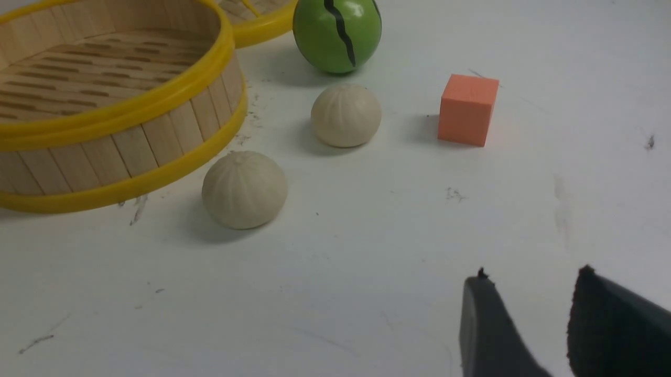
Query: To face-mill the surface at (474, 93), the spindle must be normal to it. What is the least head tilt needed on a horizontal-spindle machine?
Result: 88°
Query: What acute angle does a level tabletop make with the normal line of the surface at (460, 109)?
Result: 2°
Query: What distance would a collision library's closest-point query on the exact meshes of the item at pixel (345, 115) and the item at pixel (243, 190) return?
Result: 6 cm
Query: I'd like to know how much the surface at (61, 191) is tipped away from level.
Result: 86°
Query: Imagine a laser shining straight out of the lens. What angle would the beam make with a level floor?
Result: 44°
